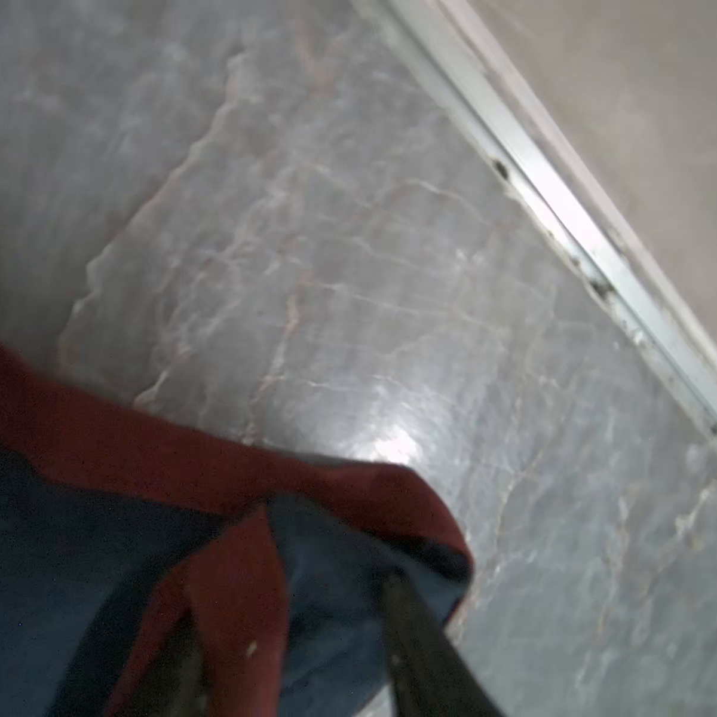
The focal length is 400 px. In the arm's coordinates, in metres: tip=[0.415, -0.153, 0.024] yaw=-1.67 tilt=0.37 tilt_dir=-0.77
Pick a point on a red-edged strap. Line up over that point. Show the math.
Red-edged strap: at (238, 596)
Spot straight below the gripper: (294, 548)
Error right in the picture ≈ -0.016 m
Error up in the picture ≈ 0.010 m, ignoring height (the point only appears below the landing spot because of the viewpoint)
Picture right, in the arm's axes = (cos(yaw), sin(yaw)) = (cos(-1.67), sin(-1.67)) = (-0.099, -0.995)
Picture up, in the arm's axes = (-sin(yaw), cos(yaw)) = (0.995, -0.099)
Move = error right · picture right + error up · picture up = -0.016 · (-0.099, -0.995) + 0.010 · (0.995, -0.099) = (0.012, 0.015) m
Target = tip + move = (0.415, -0.153) + (0.012, 0.015) = (0.427, -0.138) m
Length of the move = √(0.012² + 0.015²) = 0.019 m
Already lined up (within 0.02 m)? 0.019 < 0.02, so yes
